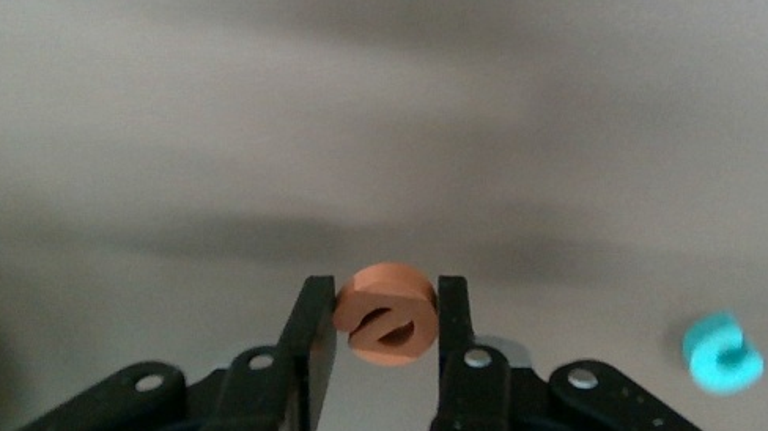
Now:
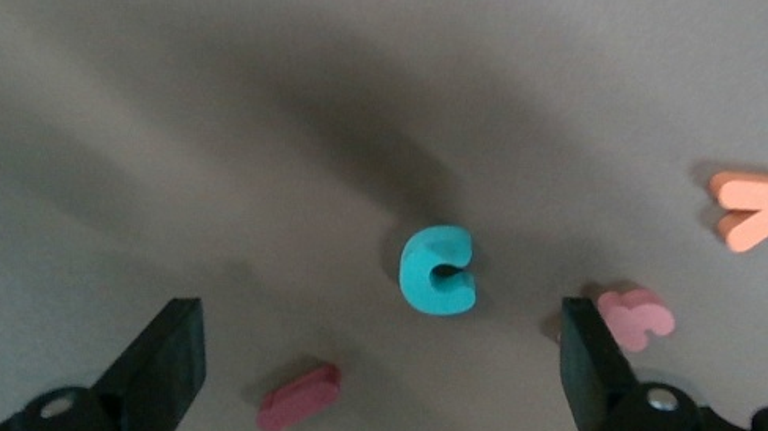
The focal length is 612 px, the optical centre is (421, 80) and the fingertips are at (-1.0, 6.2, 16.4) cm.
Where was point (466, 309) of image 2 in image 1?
[755, 378]
